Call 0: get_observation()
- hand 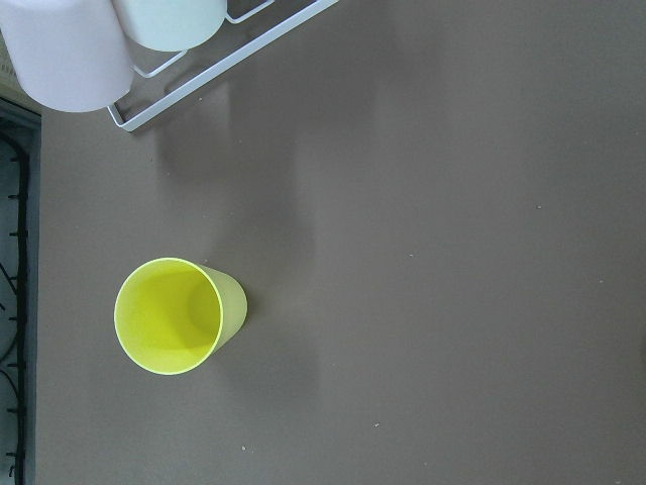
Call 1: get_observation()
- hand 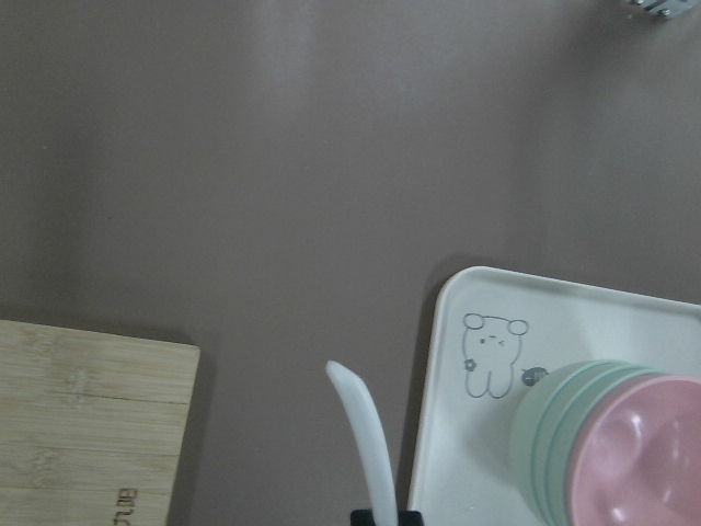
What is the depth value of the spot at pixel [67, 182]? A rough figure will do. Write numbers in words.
Twelve inches.
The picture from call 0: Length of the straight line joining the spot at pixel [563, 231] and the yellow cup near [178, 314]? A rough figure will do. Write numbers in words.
Twelve inches.
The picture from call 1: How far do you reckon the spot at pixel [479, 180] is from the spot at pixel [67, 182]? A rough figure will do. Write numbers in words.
Twelve inches.
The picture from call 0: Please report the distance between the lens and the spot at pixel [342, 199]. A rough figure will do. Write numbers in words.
Fifteen inches.
